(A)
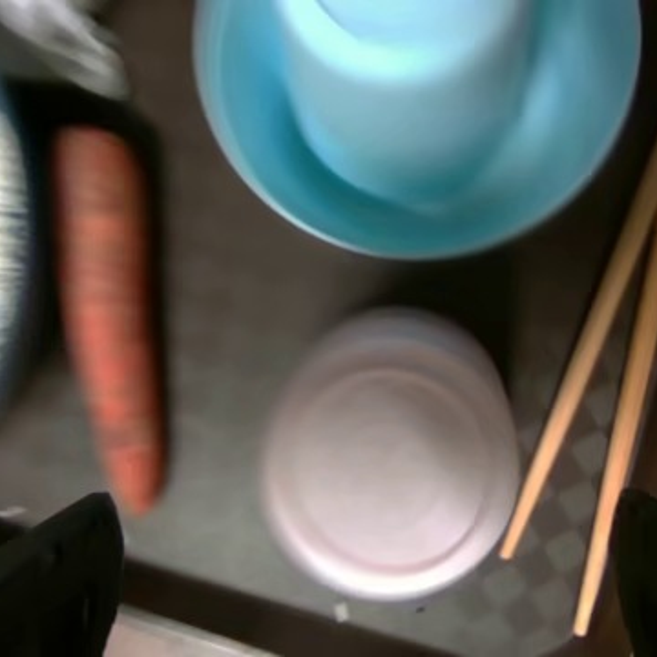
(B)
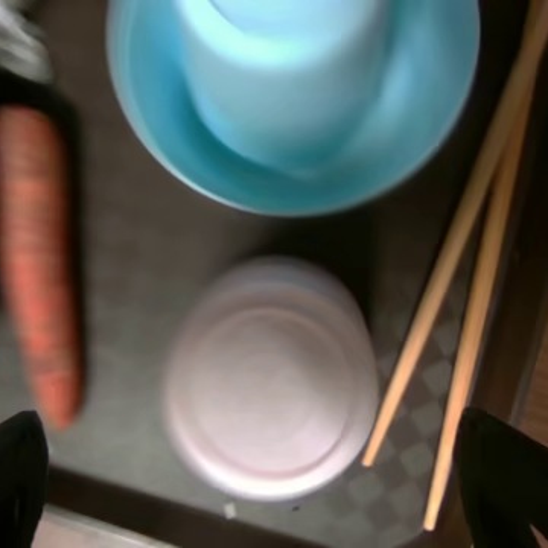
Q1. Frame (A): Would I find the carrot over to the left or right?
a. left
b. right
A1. a.

